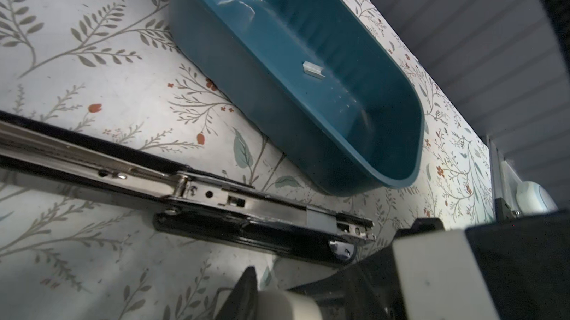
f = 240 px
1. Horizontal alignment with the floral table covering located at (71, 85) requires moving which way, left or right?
left
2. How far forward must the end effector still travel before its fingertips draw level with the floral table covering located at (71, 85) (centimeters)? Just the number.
8.1
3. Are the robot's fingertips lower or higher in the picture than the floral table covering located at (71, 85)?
lower
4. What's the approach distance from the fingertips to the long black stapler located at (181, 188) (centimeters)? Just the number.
4.3
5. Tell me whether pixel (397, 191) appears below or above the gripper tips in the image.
above
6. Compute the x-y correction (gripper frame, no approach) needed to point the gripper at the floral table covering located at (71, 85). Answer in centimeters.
left by 13.5, up by 5.3
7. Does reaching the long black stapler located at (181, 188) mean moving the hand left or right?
left
